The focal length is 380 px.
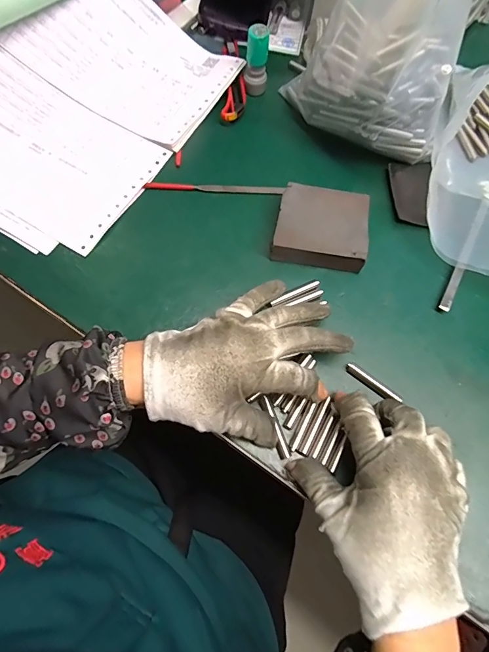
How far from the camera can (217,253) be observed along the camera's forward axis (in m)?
0.367

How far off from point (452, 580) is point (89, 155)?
1.452 feet

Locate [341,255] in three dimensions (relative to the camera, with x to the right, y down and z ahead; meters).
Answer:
(0.083, -0.060, 0.329)

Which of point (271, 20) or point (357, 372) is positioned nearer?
point (357, 372)

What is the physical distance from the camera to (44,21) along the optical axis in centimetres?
39.1

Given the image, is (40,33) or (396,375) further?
(40,33)

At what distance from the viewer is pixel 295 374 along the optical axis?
10.40 inches

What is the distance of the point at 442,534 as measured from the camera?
222 millimetres

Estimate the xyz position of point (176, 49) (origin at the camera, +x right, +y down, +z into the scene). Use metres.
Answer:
(-0.075, -0.306, 0.425)

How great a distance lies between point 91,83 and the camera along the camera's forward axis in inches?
15.85

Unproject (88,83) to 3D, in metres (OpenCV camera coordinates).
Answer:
(-0.164, -0.254, 0.403)

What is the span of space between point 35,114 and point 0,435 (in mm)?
322

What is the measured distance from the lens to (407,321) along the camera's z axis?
1.100 ft

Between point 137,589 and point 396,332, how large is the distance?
27.5cm

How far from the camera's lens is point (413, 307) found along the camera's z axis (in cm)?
34.0

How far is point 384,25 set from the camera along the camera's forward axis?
11.41 inches

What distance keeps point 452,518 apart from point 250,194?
0.998 feet

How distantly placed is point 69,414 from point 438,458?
236mm

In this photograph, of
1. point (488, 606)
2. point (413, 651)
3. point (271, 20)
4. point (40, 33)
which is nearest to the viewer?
point (413, 651)

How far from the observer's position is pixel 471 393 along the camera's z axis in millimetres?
312

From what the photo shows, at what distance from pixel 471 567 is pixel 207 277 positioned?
0.308 metres

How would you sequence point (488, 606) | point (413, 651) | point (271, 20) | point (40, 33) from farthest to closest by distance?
point (271, 20) > point (40, 33) > point (488, 606) > point (413, 651)

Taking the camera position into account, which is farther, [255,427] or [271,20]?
[271,20]
